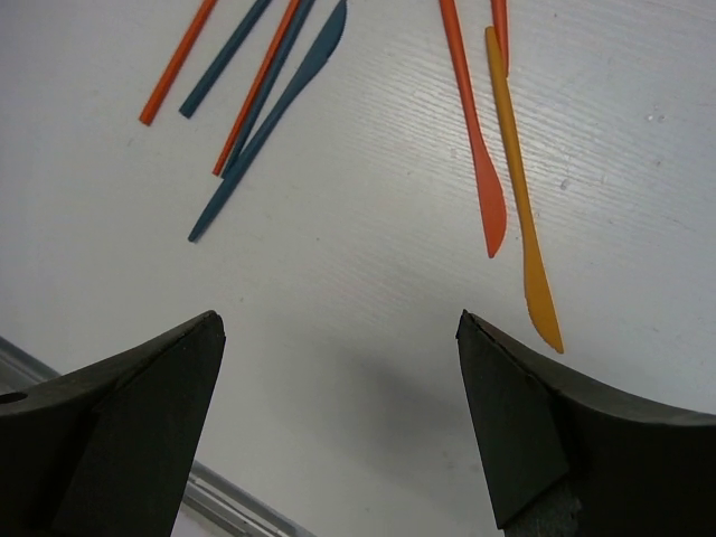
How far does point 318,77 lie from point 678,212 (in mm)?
221

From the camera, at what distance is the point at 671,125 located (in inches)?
8.94

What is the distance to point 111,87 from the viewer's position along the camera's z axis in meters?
0.32

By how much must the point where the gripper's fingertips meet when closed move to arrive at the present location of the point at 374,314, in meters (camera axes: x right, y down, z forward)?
(0.017, 0.009, 0.133)

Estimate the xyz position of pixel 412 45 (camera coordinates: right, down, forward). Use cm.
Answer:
(3.2, -13.7, 25.9)

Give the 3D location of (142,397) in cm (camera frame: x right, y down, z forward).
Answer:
(-4.7, 2.6, 9.4)

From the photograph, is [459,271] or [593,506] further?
[459,271]

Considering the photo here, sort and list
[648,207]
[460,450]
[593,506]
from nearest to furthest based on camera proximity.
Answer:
[593,506]
[648,207]
[460,450]

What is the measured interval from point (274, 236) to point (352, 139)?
0.08 metres

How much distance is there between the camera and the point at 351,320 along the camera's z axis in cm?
28.7

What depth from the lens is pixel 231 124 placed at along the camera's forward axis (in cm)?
29.6

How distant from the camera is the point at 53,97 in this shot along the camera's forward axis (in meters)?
0.34

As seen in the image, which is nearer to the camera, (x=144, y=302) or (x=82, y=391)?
(x=82, y=391)

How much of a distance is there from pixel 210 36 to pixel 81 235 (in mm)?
183

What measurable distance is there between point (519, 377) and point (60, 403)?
87 millimetres

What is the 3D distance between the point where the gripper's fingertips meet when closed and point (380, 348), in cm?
13.9

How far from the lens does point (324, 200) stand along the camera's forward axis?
0.931 feet

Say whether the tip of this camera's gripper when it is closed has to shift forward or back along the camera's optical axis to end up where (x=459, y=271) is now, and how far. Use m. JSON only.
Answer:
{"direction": "forward", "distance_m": 0.116}

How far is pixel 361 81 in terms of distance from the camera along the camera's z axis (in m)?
0.27

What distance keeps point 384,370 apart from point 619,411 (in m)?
0.22

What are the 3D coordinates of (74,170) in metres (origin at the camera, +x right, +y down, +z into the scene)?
(-0.221, -0.081, 0.337)

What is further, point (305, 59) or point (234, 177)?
point (234, 177)

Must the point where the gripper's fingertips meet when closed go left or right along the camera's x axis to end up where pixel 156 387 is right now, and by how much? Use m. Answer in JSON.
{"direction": "left", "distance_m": 0.040}

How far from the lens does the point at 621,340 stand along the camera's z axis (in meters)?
0.24

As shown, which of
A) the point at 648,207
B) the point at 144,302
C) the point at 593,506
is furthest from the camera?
the point at 144,302

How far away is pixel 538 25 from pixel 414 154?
96 millimetres

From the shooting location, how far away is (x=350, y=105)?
10.73 inches
